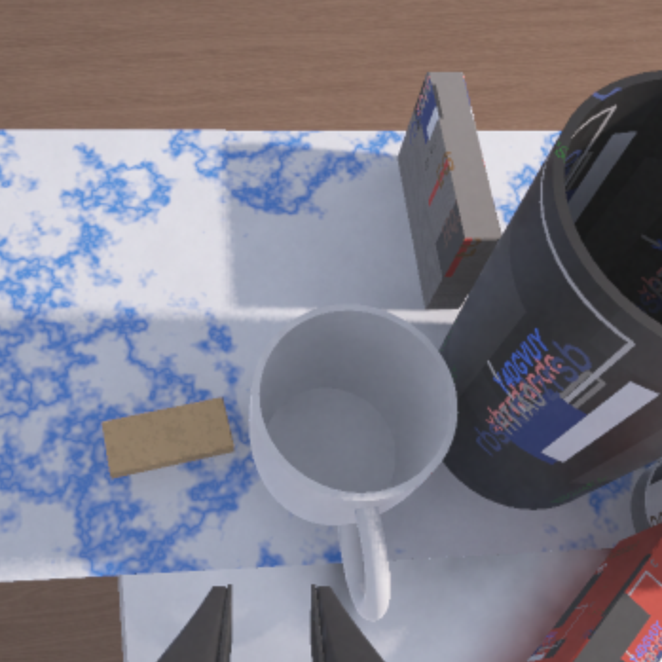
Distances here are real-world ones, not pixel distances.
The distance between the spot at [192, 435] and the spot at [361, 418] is 87 millimeters.
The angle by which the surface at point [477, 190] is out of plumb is 90°.
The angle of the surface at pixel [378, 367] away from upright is 5°.
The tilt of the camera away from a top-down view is 26°.
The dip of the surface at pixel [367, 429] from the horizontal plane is 0°.
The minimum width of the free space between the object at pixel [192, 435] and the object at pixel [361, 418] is 10 millimeters.
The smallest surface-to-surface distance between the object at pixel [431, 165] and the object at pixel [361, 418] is 56 millimeters.
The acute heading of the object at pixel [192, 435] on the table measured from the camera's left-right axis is 16°.
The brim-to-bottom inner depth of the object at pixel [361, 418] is 78 millimeters.
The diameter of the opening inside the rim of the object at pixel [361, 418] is 80 millimeters.
